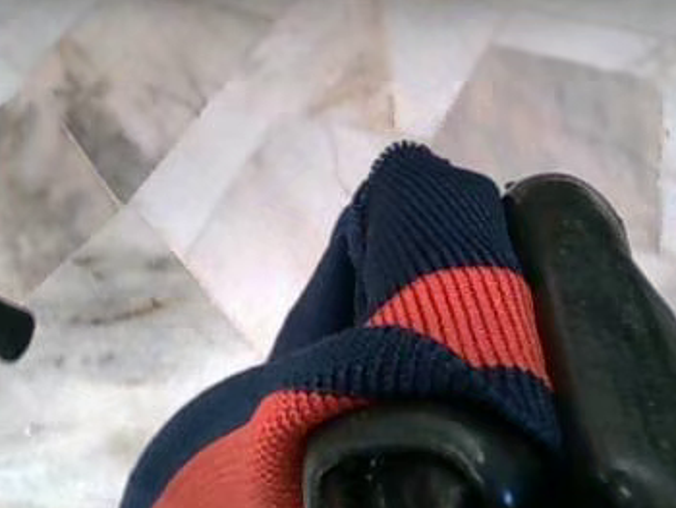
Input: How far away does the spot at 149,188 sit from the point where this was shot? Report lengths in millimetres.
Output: 1024 mm
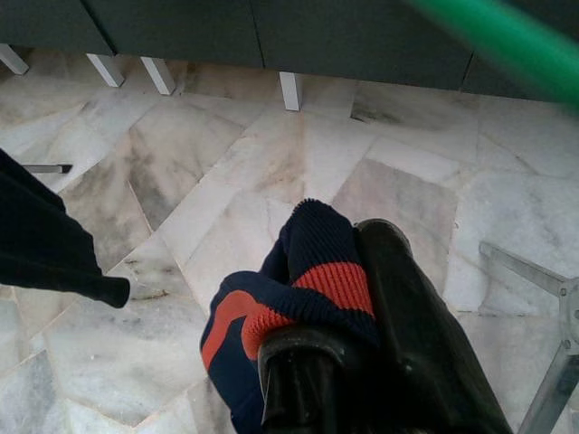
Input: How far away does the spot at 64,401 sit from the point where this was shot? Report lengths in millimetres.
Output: 721 mm
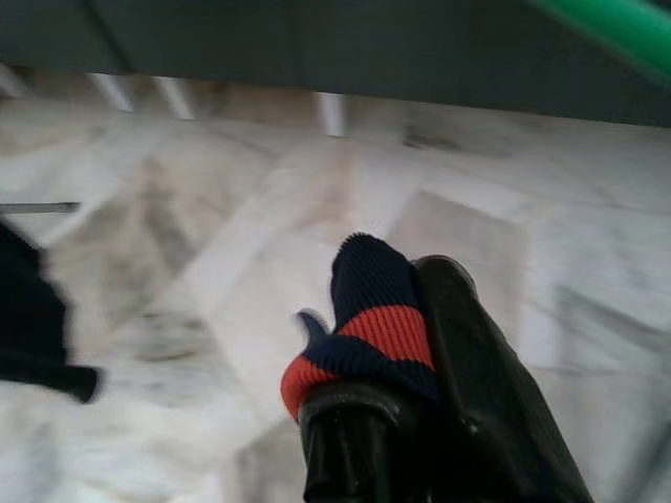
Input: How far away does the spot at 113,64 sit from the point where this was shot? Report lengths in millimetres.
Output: 868 mm
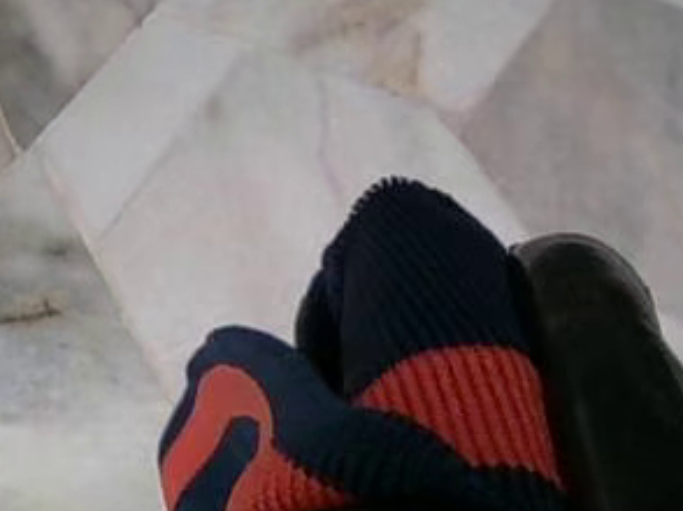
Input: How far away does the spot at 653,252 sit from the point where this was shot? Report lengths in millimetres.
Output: 731 mm
